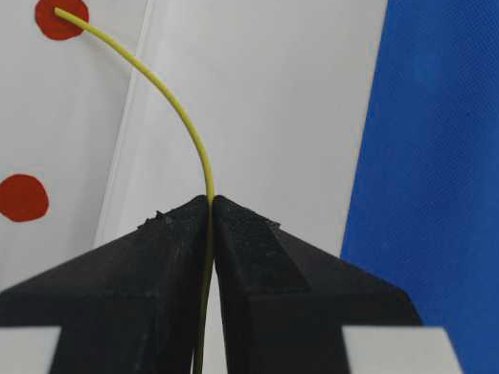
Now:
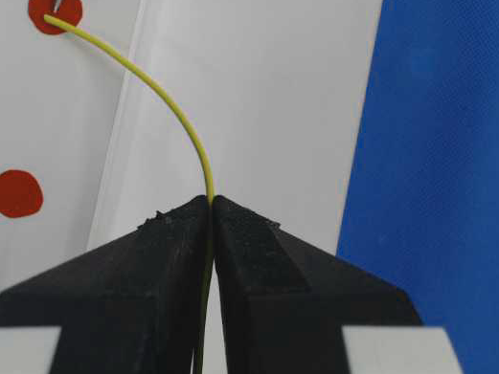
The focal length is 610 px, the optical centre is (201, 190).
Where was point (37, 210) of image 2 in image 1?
[43, 214]
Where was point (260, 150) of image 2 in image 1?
[265, 155]
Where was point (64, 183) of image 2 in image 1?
[70, 186]
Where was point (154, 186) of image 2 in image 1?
[158, 190]
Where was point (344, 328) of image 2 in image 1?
on the gripper
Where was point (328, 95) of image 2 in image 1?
[333, 100]
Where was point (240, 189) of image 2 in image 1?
[244, 194]
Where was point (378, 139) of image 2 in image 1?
[382, 144]
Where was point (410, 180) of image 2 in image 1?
[413, 185]
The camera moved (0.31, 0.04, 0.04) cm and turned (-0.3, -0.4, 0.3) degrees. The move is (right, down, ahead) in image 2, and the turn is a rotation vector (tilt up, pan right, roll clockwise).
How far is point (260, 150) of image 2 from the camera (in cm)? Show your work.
Match in image 1: (265, 155)
Lens distortion: small
With the camera's turn undone = (265, 155) rotated by (0.3, 0.4, -0.3) degrees = (269, 151)
Shift in x = 269 − 260 = 9 px, too small to triangulate
Depth by eye ≈ 22.6 cm
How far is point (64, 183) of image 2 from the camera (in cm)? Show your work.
Match in image 1: (70, 186)
Lens distortion: small
With the camera's turn undone = (70, 186) rotated by (0.3, 0.4, -0.3) degrees = (74, 183)
Shift in x = 74 − 64 = 10 px
Pixels from centre = 74 − 201 = -127 px
Depth = (focal length × move right − pixels from centre × move ahead) / shift = (610 × 0.31 − (-127) × 0.04) / 10 = (189.1 − (-5.08)) / 10 = 194.18 / 10 = 19.4 cm
